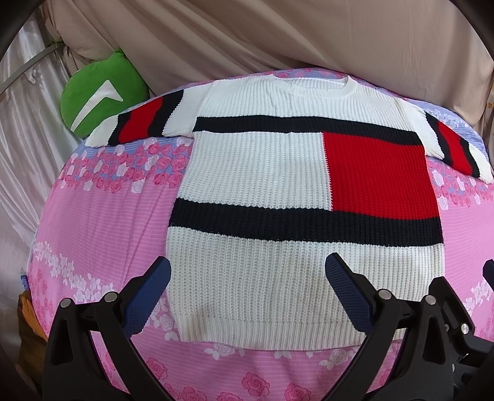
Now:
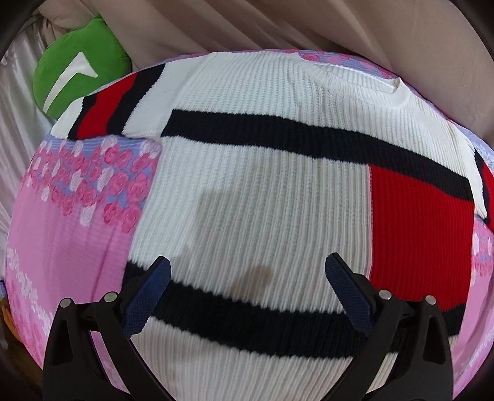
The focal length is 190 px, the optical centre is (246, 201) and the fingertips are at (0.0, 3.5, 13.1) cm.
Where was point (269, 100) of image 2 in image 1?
[256, 106]
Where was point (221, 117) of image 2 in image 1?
[228, 119]
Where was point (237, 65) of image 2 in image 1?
[234, 87]
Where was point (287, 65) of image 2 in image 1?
[265, 83]
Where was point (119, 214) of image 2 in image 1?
[166, 178]
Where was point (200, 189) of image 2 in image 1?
[221, 156]
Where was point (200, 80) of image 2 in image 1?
[212, 99]
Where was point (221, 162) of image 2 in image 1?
[232, 141]
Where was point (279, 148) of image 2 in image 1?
[265, 130]
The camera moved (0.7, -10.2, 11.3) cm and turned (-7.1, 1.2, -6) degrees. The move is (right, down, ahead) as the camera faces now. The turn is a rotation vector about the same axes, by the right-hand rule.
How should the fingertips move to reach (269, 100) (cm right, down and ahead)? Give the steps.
In image 1: (256, 106)
Lens distortion: too large to triangulate
Depth by eye ≈ 20.2 cm
Right of the camera ≈ 2.8 cm
Down from the camera ≈ -12.0 cm
Offset = (right, down, depth) - fingertips = (2.8, -12.0, 20.2) - (0.0, 3.5, 13.1) = (2.8, -15.5, 7.1) cm
If I closed now, would that point be between the fingertips? no
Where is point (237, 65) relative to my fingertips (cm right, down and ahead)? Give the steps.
In image 1: (234, 87)
Lens distortion: too large to triangulate
Depth by eye ≈ 23.3 cm
Right of the camera ≈ -1.3 cm
Down from the camera ≈ -20.5 cm
Offset = (right, down, depth) - fingertips = (-1.3, -20.5, 23.3) - (0.0, 3.5, 13.1) = (-1.3, -24.0, 10.2) cm
If I closed now, would that point be between the fingertips? no
